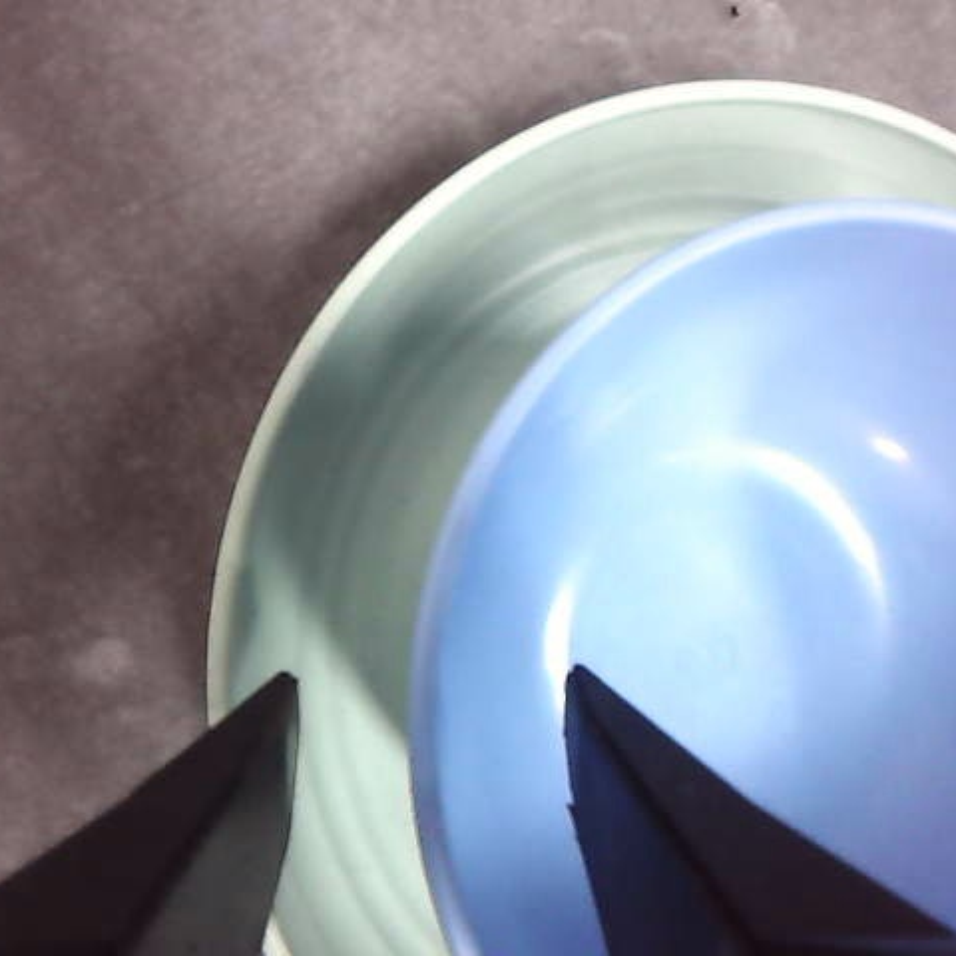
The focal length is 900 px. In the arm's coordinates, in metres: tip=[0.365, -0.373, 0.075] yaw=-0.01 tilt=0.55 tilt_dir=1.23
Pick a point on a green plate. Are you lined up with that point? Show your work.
Green plate: pixel (401, 373)
Spot straight below the gripper: (442, 696)
Error right in the image: about -0.003 m
Error up in the image: about 0.052 m
Image right, in the arm's axes = (cos(yaw), sin(yaw)) = (cos(-0.01), sin(-0.01)) = (1.000, -0.010)
Image up, in the arm's axes = (-sin(yaw), cos(yaw)) = (0.010, 1.000)
Move = error right * image right + error up * image up = -0.003 * (1.000, -0.010) + 0.052 * (0.010, 1.000) = (-0.002, 0.052) m
Goal = tip + move = (0.365, -0.373) + (-0.002, 0.052) = (0.363, -0.321) m
Distance to move = sqrt((-0.002)^2 + 0.052^2) = 0.052 m
Lined up (within 0.02 m)? 0.052 >= 0.02, so no
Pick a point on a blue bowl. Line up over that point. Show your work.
Blue bowl: pixel (763, 496)
Spot straight below the gripper: (442, 696)
Error right in the image: about 0.069 m
Error up in the image: about 0.034 m
Image right, in the arm's axes = (cos(yaw), sin(yaw)) = (cos(-0.01), sin(-0.01)) = (1.000, -0.010)
Image up, in the arm's axes = (-sin(yaw), cos(yaw)) = (0.010, 1.000)
Move = error right * image right + error up * image up = 0.069 * (1.000, -0.010) + 0.034 * (0.010, 1.000) = (0.069, 0.033) m
Goal = tip + move = (0.365, -0.373) + (0.069, 0.033) = (0.434, -0.340) m
Distance to move = sqrt(0.069^2 + 0.033^2) = 0.076 m
Lined up before the move (within 0.02 m)? 0.076 >= 0.02, so no
